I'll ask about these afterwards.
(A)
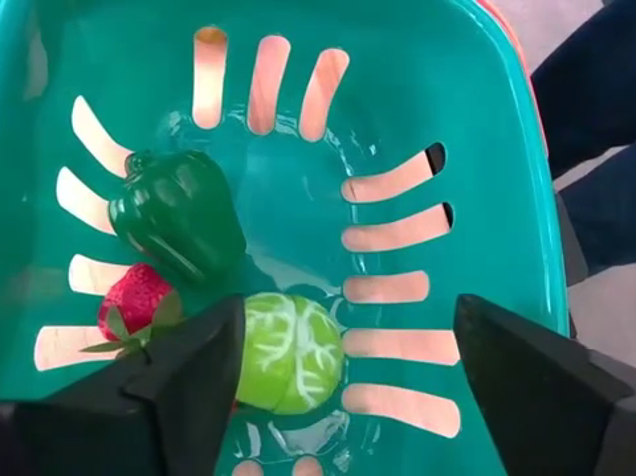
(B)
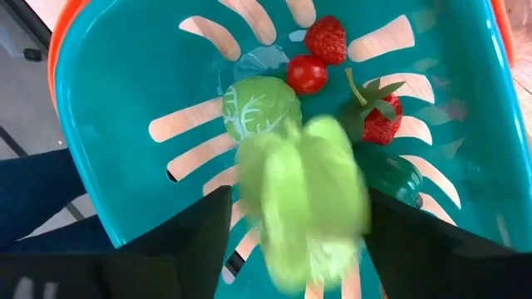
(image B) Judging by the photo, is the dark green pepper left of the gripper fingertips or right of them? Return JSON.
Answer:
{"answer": "right"}
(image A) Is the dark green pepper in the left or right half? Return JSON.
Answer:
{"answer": "left"}
